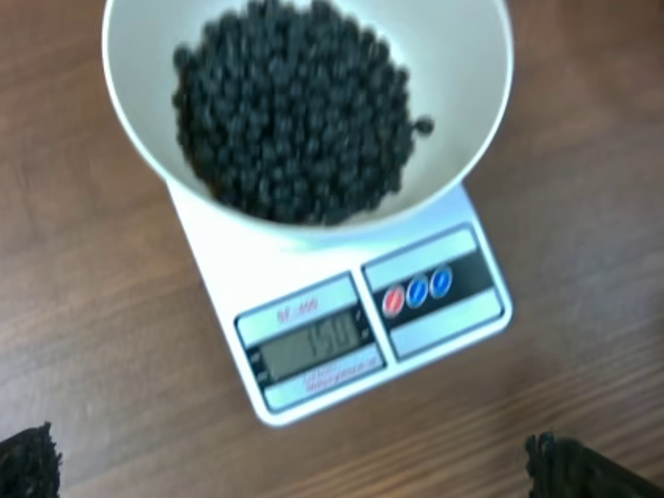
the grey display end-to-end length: 5.1 centimeters
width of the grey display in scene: 2.0 centimeters
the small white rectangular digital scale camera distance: 27.3 centimeters
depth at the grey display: 27.1 centimeters
